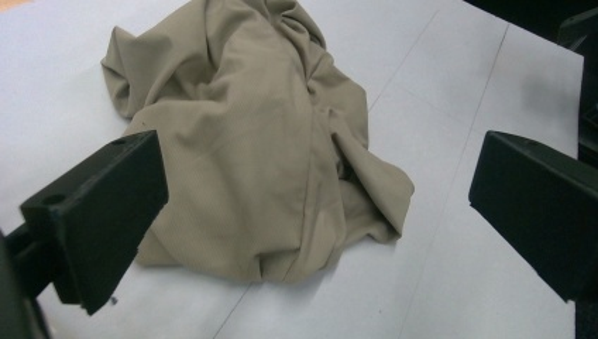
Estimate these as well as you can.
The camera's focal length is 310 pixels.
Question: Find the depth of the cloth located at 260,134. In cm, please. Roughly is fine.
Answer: about 16 cm

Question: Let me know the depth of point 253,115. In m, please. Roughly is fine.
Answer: about 0.16 m

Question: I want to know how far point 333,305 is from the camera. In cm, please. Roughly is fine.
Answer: about 18 cm

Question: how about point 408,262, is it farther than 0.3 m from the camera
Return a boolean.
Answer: false

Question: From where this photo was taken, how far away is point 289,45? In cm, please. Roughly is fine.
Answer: about 23 cm

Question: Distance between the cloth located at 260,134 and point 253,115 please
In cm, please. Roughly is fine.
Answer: about 1 cm

